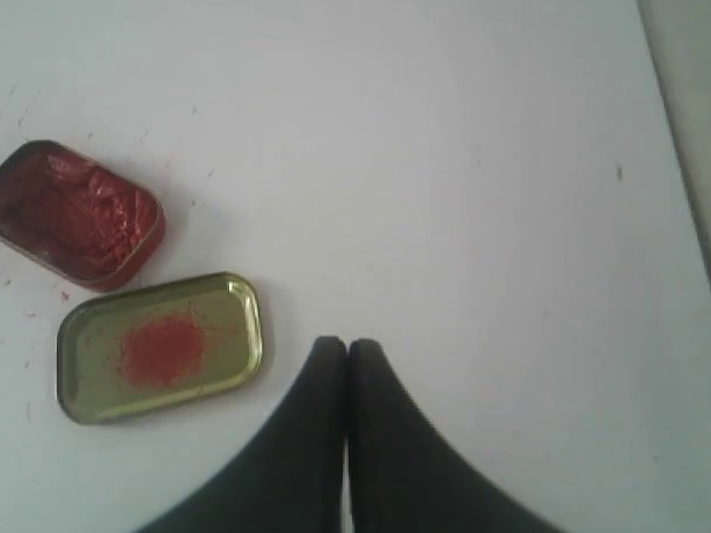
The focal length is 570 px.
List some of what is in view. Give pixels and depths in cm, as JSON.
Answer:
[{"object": "gold lid", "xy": [159, 347], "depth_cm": 39.5}, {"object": "ink tin", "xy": [73, 213], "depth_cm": 42.7}]

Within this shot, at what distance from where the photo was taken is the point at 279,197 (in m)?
0.444

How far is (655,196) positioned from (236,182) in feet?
1.089

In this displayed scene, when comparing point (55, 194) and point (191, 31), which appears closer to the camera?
point (55, 194)

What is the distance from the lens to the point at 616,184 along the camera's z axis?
458 millimetres

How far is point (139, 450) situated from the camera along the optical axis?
371mm

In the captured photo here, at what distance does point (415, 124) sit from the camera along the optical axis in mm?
475

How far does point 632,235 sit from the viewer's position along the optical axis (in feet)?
1.446

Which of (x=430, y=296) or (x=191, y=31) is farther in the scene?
(x=191, y=31)

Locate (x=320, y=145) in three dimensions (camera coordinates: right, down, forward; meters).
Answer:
(-0.029, -0.099, 0.464)

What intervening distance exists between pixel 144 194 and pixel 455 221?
0.236 m

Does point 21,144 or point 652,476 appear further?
point 21,144

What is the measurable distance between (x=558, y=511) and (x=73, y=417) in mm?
312

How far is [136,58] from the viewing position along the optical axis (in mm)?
495

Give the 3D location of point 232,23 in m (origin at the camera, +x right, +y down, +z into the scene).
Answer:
(-0.112, -0.221, 0.511)

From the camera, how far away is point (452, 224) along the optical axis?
1.444ft

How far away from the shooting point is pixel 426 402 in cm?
38.7

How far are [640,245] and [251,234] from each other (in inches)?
11.64
